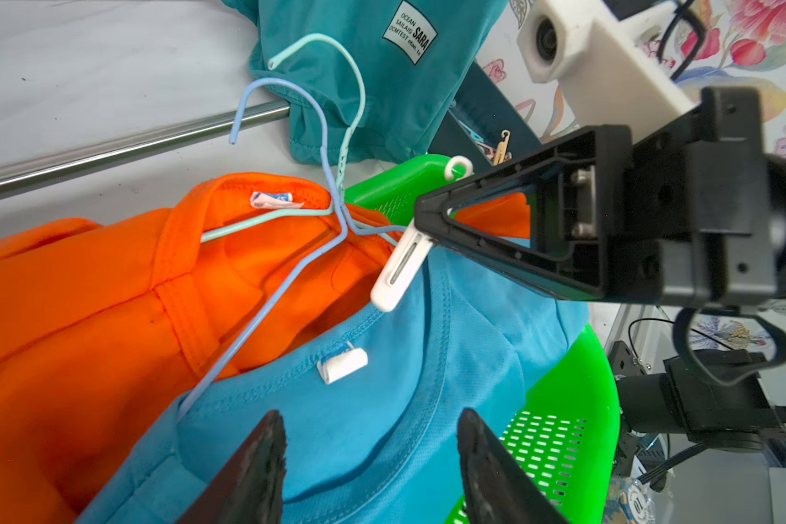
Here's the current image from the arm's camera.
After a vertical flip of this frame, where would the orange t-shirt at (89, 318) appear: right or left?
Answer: left
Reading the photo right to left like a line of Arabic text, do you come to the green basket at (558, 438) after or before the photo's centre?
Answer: before
